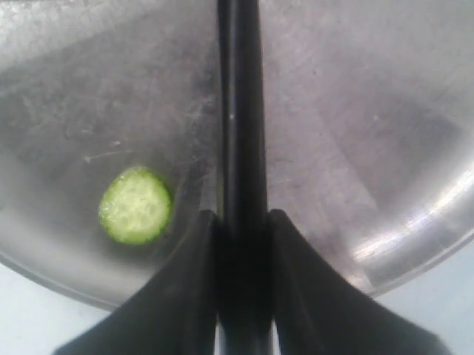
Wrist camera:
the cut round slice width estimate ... 1 in.
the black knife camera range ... 4 in.
